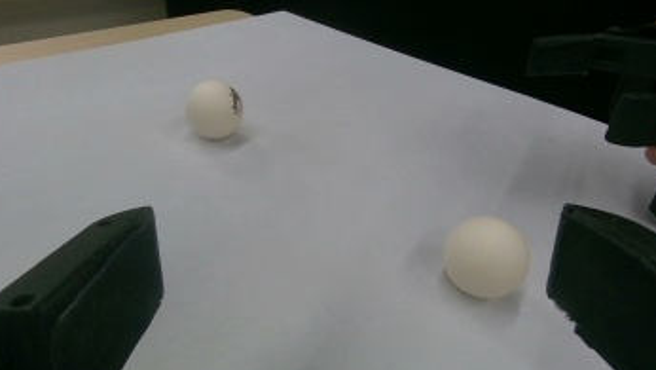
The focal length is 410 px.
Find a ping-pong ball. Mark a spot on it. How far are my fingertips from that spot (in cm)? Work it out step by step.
Where the fingertips would meet: at (348, 222), depth ≈ 11.4 cm
Ping-pong ball: at (488, 253), depth ≈ 18.8 cm
Ahead = object depth - fingertip depth = 18.8 - 11.4 = 7.4 cm
Right of the fingertips ≈ 7.0 cm
Down from the fingertips ≈ 1.9 cm
Distance = √(ahead² + right² + down²) = √(7.4² + 7.0² + 1.9²) = 10.4 cm
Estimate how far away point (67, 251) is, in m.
0.07
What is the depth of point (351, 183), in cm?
27.4
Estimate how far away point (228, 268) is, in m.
0.20
